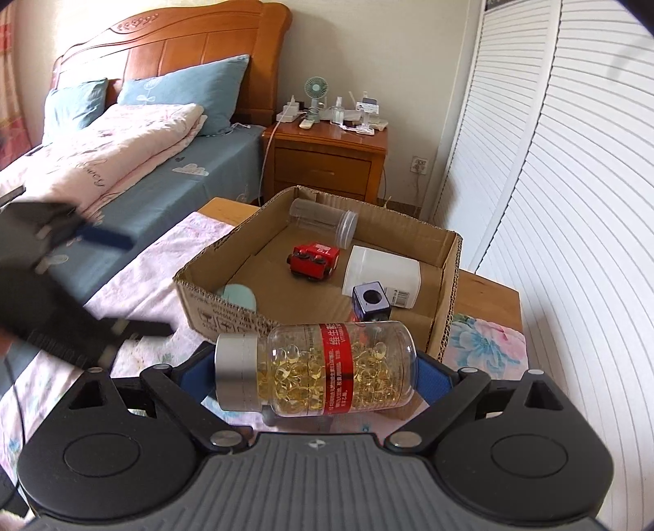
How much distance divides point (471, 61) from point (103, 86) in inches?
73.81

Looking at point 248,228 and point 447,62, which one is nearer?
point 248,228

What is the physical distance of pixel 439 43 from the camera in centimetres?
96.8

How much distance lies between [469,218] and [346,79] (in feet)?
2.749

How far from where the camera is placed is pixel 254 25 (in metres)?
0.957

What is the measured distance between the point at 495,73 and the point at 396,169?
75.9cm

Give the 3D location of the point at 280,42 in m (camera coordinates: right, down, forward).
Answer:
(-0.159, -1.012, 0.996)

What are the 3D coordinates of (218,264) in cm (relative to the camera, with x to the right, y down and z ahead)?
(-11.1, -1.8, 33.0)

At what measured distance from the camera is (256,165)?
112.2cm

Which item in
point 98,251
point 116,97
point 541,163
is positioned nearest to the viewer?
point 541,163

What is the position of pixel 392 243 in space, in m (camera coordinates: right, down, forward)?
(0.106, -0.053, 0.427)

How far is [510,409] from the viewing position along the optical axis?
61mm

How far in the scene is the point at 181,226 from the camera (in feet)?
1.523

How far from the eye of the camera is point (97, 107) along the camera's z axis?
3.751 ft

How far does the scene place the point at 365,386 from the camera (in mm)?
109

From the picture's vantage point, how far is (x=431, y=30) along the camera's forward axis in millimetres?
936

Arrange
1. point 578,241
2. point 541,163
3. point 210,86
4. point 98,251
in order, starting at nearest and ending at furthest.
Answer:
1. point 578,241
2. point 541,163
3. point 98,251
4. point 210,86

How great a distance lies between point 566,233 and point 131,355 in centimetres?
66.0

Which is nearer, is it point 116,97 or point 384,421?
point 384,421

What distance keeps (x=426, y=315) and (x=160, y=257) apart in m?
0.372

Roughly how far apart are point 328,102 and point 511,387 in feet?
4.751

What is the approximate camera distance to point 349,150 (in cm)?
104.4

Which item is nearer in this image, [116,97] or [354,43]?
[354,43]
